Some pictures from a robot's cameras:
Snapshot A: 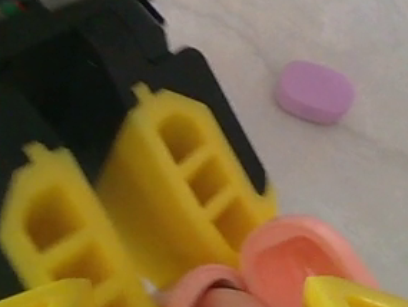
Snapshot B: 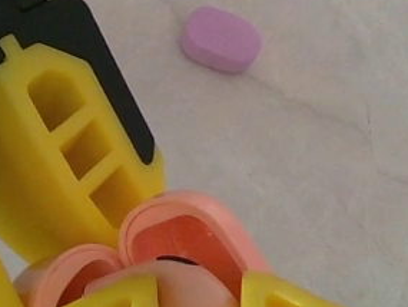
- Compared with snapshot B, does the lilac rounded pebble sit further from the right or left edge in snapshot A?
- Left
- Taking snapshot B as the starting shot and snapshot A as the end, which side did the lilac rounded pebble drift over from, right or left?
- Left
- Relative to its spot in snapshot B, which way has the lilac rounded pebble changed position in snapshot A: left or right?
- Right
